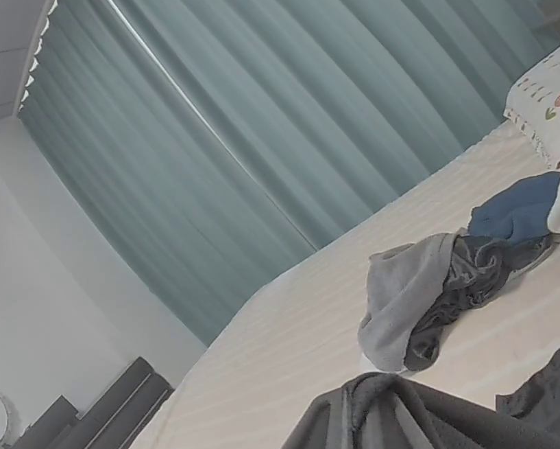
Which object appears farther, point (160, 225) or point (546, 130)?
point (160, 225)

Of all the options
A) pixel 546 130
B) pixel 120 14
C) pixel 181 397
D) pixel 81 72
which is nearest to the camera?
pixel 546 130

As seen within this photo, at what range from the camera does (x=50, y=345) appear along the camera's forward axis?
258.3cm

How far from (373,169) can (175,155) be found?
4.089 feet

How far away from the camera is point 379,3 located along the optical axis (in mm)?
1337

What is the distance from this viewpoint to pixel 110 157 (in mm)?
2505

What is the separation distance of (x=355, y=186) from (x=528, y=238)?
53.78 inches

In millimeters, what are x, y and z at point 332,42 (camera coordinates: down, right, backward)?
(-833, 220, -1504)

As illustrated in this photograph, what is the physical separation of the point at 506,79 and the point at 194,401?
1.750 meters

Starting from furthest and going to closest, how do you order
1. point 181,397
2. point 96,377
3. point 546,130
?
point 96,377
point 181,397
point 546,130

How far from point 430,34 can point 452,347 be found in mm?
1365

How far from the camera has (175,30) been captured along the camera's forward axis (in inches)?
71.55

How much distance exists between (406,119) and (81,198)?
2692mm

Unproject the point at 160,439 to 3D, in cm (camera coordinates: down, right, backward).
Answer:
(68.8, -40.5, -105.1)

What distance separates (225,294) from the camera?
2.597m

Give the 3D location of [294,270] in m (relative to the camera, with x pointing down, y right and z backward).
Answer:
(0.223, 0.067, -1.709)

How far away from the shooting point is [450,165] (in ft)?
3.847

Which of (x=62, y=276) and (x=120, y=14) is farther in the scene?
(x=62, y=276)

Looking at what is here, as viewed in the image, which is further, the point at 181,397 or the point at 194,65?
the point at 194,65

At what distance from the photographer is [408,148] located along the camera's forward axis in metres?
1.570

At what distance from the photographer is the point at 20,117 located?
9.515 ft

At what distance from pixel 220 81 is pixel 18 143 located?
7.295 ft

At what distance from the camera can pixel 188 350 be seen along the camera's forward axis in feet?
9.692
